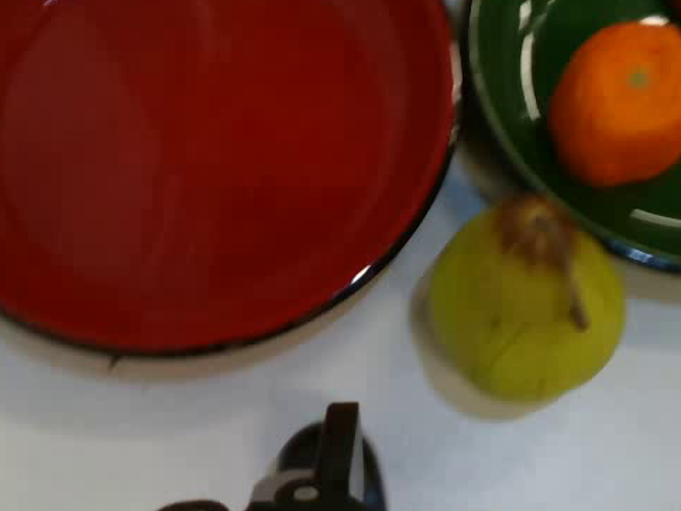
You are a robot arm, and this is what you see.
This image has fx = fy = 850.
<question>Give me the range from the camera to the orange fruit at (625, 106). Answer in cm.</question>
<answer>35.7 cm from the camera.</answer>
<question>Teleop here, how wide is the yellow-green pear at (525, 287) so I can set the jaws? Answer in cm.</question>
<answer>7.5 cm wide.</answer>
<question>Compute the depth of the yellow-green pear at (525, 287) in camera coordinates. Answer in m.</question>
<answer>The yellow-green pear at (525, 287) sits about 0.299 m away.</answer>
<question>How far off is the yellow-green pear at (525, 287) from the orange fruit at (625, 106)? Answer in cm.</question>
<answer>I'd say 10.7 cm.</answer>
